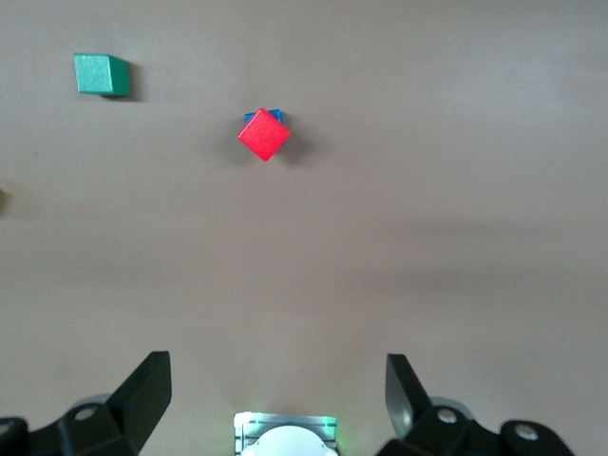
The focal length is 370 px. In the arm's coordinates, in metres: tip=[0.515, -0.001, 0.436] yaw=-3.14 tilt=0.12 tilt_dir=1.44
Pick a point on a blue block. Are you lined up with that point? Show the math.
Blue block: at (275, 113)
Spot straight below the gripper: (301, 201)
Gap right in the picture ≈ -0.032 m
Gap up in the picture ≈ 0.133 m
Picture right, in the arm's axes = (cos(yaw), sin(yaw)) = (cos(-3.14), sin(-3.14)) = (-1.000, -0.002)
Picture up, in the arm's axes = (-sin(yaw), cos(yaw)) = (0.002, -1.000)
Move = gap right × picture right + gap up × picture up = -0.032 × (-1.000, -0.002) + 0.133 × (0.002, -1.000) = (0.032, -0.133) m
Target = tip + move = (0.515, -0.001) + (0.032, -0.133) = (0.547, -0.134) m
Distance to move = √(0.032² + (-0.133)²) = 0.137 m
Lined up (within 0.02 m)? 0.137 ≥ 0.02, so no
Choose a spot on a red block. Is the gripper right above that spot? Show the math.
Red block: at (264, 133)
Spot straight below the gripper: (301, 201)
Gap right in the picture ≈ -0.043 m
Gap up in the picture ≈ 0.105 m
Picture right, in the arm's axes = (cos(yaw), sin(yaw)) = (cos(-3.14), sin(-3.14)) = (-1.000, -0.002)
Picture up, in the arm's axes = (-sin(yaw), cos(yaw)) = (0.002, -1.000)
Move = gap right × picture right + gap up × picture up = -0.043 × (-1.000, -0.002) + 0.105 × (0.002, -1.000) = (0.043, -0.105) m
Target = tip + move = (0.515, -0.001) + (0.043, -0.105) = (0.558, -0.106) m
Distance to move = √(0.043² + (-0.105)²) = 0.113 m
Lined up (within 0.02 m)? 0.113 ≥ 0.02, so no
